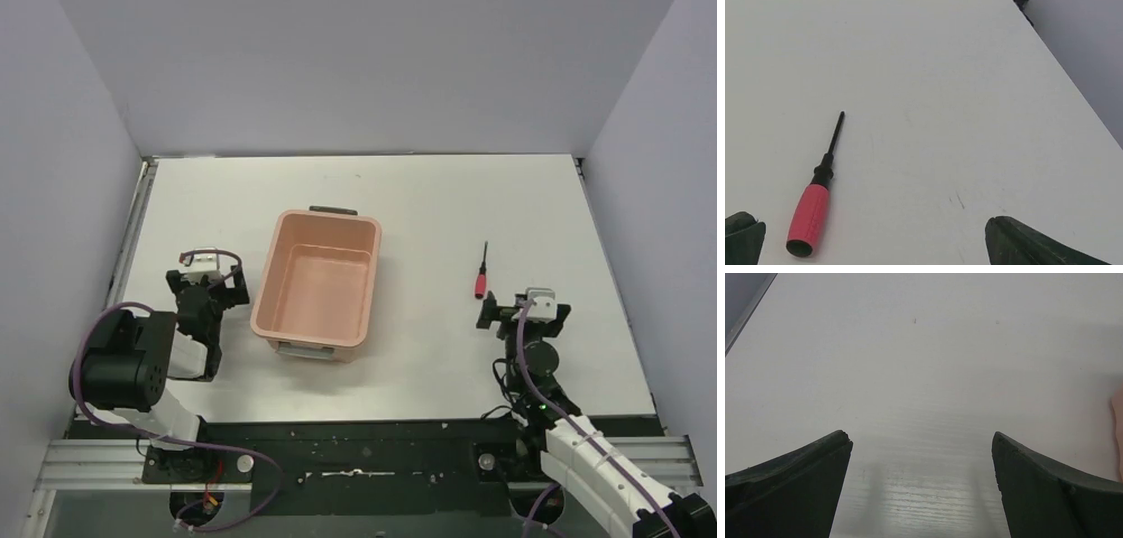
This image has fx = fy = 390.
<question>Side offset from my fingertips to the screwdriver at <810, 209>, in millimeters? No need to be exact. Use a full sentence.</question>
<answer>The lateral shift required before the jaws line up with the screwdriver at <810, 209> is 48 mm to the left.</answer>
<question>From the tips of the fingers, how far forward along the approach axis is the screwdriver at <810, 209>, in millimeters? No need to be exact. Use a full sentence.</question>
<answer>The forward distance from the fingertips along the tool axis to the screwdriver at <810, 209> is 82 mm.</answer>
